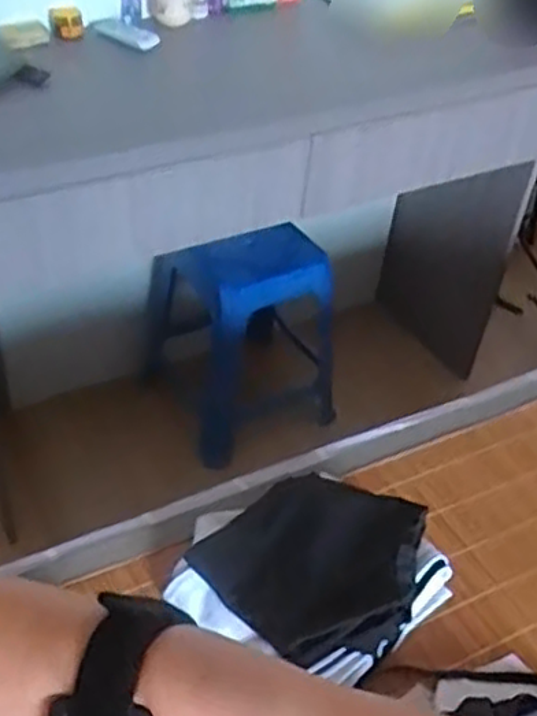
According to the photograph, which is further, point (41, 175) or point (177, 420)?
point (177, 420)

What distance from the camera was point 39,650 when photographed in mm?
260

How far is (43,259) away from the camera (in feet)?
4.324

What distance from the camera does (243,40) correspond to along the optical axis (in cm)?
162.4

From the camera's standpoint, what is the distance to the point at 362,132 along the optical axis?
4.794 feet

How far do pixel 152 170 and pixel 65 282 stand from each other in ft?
0.807

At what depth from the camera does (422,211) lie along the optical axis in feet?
6.085

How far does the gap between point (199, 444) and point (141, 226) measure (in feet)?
2.407

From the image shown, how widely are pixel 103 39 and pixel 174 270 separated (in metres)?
0.495

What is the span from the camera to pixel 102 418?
1.996m

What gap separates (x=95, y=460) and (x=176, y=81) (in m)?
0.925

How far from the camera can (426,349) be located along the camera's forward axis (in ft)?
7.120

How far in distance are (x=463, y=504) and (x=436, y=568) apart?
179 millimetres

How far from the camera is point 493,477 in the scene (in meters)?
1.132

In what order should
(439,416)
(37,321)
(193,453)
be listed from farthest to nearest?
1. (193,453)
2. (37,321)
3. (439,416)

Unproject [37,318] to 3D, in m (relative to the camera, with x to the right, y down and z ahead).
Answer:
(-0.401, -0.069, 1.454)

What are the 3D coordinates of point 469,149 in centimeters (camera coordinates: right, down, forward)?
(38.9, -40.3, 170.7)

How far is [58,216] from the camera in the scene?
1270mm

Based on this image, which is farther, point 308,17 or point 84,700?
point 308,17

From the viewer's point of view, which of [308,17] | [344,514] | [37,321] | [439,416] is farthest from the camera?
[308,17]

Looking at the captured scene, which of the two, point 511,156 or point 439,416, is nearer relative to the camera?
point 439,416

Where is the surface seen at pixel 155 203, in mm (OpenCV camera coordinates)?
(-179, -243, 1343)

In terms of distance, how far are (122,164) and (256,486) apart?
53.6 cm
